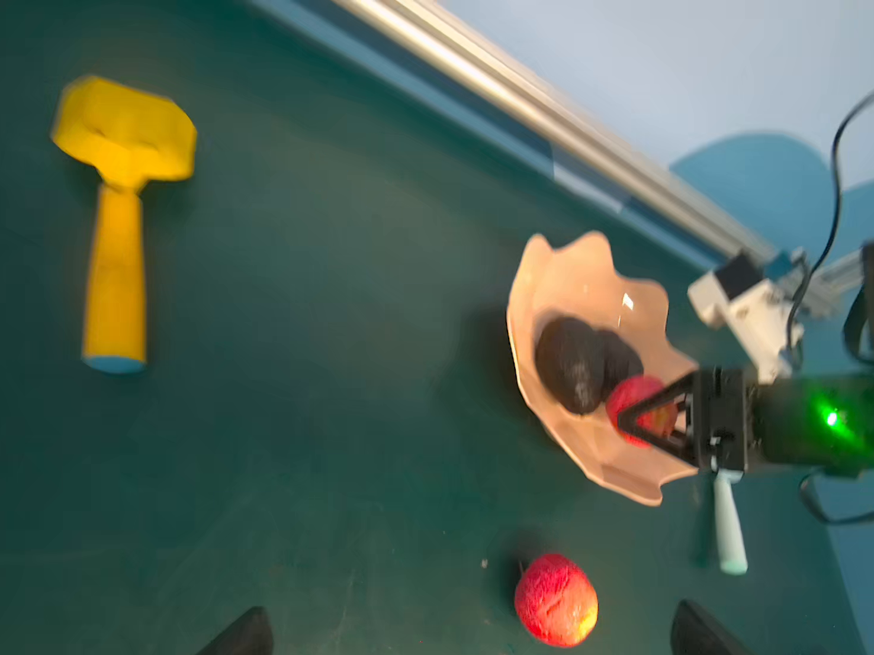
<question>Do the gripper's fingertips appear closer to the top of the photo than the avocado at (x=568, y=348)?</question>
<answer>No.</answer>
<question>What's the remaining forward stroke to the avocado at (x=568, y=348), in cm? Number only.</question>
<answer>25.1</answer>
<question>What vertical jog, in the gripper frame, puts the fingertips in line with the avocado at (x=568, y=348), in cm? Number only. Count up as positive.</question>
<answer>-5.5</answer>
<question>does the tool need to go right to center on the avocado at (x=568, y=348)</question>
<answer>Yes.</answer>
